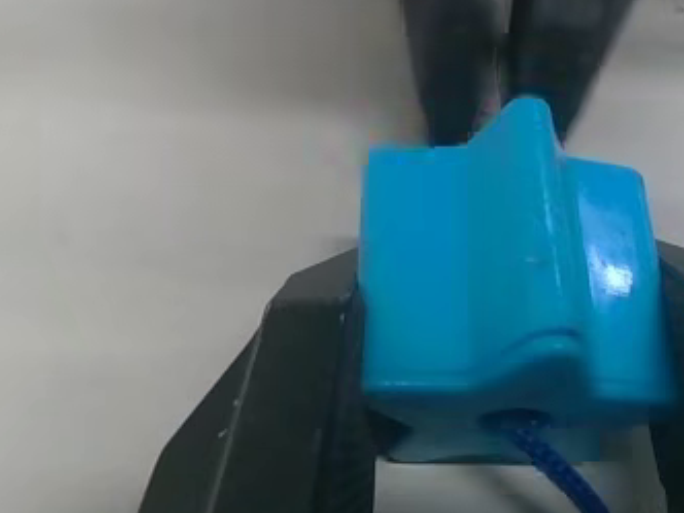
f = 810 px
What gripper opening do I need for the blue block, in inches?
~1.2 inches
